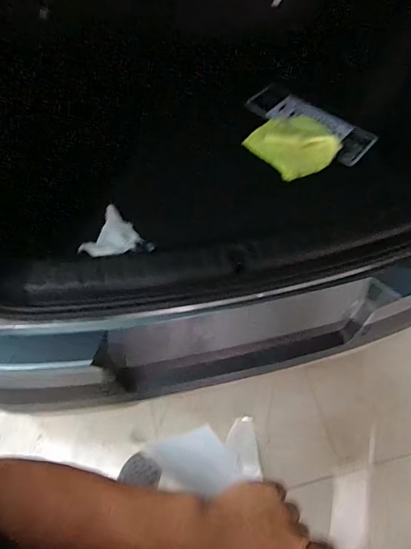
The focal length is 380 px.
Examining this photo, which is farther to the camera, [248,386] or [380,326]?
[248,386]

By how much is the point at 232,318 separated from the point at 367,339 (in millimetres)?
483

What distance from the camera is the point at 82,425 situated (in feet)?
4.359

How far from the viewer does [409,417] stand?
4.624 feet

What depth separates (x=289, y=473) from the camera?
4.313ft

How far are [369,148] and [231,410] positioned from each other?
974mm

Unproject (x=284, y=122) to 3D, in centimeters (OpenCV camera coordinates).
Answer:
(21.4, -41.5, 105.1)

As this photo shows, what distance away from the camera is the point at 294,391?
1375 mm

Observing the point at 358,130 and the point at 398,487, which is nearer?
the point at 358,130

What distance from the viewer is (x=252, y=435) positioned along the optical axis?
1322 mm

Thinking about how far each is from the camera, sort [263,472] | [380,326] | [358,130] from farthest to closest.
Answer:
1. [263,472]
2. [358,130]
3. [380,326]

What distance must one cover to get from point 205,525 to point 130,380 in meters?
0.709

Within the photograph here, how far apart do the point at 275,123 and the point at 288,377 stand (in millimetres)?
853

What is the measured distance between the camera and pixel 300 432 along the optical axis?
4.460 feet

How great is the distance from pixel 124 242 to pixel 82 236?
11.8 cm

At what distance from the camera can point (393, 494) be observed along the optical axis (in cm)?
128.5

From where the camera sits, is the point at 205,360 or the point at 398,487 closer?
the point at 205,360

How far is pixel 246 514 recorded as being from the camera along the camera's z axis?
32.7cm

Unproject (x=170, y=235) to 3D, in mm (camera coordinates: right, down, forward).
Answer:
(-81, -91, 894)

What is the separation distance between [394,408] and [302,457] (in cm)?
41.6

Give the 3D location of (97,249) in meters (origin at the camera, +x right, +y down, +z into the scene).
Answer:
(-0.238, -0.056, 0.853)

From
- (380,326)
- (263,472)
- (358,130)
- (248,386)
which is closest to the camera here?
(380,326)

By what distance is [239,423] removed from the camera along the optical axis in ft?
4.458
